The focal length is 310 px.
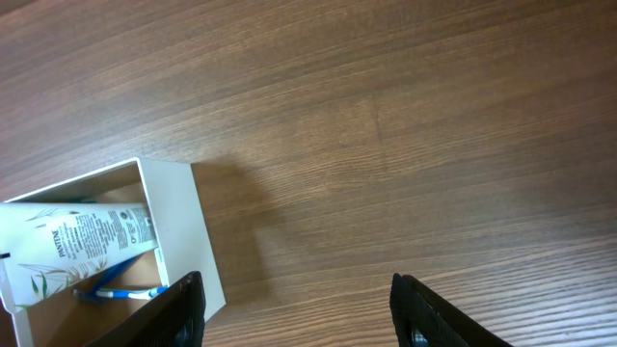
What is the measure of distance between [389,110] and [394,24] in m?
0.10

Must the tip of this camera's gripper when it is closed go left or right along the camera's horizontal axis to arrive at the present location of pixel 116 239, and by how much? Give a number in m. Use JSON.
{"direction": "left", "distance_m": 0.169}

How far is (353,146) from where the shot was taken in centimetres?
37.4

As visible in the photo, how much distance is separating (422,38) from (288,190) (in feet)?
0.79

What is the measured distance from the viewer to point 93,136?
1.419ft

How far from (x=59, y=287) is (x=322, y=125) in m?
0.29

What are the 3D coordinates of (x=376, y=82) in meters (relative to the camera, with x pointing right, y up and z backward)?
(0.085, 0.108, -0.373)

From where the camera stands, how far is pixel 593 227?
330 mm

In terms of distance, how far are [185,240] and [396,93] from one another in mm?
294

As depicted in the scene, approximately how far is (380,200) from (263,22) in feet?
0.88

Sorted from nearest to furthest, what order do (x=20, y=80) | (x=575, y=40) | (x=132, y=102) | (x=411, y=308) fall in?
1. (x=411, y=308)
2. (x=575, y=40)
3. (x=132, y=102)
4. (x=20, y=80)

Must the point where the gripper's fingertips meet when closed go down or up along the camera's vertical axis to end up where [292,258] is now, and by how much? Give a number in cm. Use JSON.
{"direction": "down", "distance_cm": 7.0}

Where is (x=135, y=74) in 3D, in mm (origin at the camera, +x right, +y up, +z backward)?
(-233, 134, -425)

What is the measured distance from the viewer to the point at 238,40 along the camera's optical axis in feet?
1.32

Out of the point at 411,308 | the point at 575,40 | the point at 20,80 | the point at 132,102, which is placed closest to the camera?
the point at 411,308

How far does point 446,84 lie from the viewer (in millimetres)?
360

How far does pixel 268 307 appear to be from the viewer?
1.259ft

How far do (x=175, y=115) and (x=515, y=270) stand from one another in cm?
44.8

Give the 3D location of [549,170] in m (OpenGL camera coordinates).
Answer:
(0.267, 0.003, -0.339)

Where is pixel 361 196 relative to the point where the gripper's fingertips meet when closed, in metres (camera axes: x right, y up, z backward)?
(0.066, 0.007, -0.276)

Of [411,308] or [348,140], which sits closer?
[411,308]

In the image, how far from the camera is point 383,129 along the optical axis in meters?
0.37

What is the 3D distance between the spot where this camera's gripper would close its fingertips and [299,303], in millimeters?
309

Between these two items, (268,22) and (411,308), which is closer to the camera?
(411,308)

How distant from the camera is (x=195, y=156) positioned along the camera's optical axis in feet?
1.33

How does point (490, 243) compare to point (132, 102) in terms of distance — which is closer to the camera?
point (490, 243)

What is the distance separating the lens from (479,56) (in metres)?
0.35
